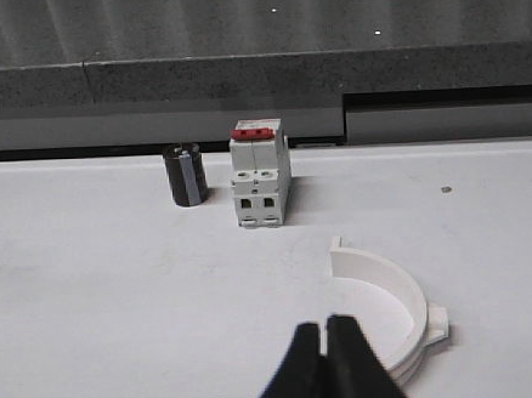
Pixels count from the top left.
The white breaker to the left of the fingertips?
Yes
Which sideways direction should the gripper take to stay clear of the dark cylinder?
right
